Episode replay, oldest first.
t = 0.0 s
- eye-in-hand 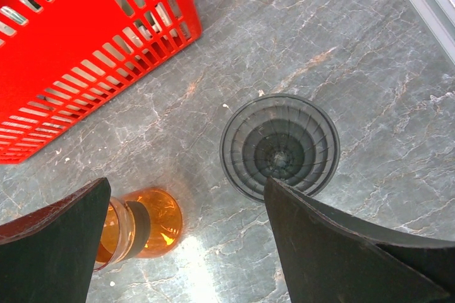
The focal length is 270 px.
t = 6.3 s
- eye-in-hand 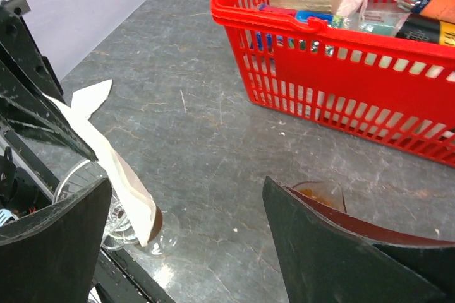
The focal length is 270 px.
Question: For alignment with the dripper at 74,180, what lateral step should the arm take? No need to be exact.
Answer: Left 0.14 metres.

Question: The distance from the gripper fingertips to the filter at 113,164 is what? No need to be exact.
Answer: 0.09 metres.

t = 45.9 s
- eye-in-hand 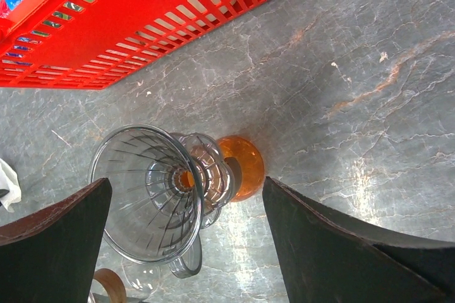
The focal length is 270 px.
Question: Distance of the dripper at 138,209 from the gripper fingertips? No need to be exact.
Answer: 0.11 metres.

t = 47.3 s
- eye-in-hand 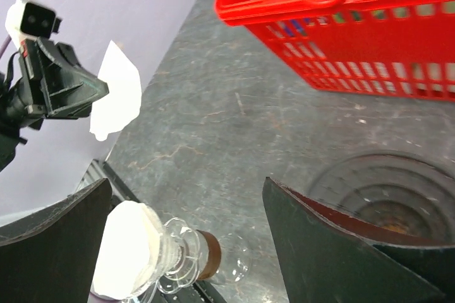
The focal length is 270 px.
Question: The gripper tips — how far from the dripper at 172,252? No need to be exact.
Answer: 0.19 metres.

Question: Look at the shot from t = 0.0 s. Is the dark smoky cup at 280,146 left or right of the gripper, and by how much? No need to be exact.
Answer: Right 0.11 metres.

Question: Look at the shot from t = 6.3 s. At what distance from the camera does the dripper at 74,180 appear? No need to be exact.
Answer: 0.34 metres.

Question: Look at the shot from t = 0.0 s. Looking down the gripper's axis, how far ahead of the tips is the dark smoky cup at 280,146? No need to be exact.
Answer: 0.12 metres.

